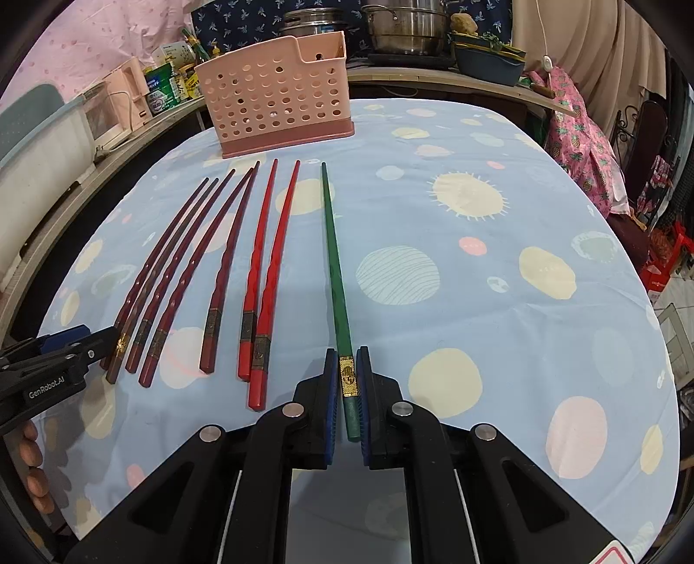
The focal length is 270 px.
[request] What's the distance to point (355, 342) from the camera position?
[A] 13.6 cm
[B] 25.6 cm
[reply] [A]
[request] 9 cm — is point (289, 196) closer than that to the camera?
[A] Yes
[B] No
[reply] [B]
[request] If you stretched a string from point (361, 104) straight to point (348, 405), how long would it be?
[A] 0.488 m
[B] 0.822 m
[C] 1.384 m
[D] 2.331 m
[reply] [A]
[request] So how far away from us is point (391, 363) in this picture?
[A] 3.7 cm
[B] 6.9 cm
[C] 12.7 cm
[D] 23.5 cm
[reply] [C]
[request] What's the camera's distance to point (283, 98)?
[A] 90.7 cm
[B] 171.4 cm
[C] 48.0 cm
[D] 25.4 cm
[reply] [D]
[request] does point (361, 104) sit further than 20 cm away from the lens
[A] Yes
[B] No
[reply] [A]
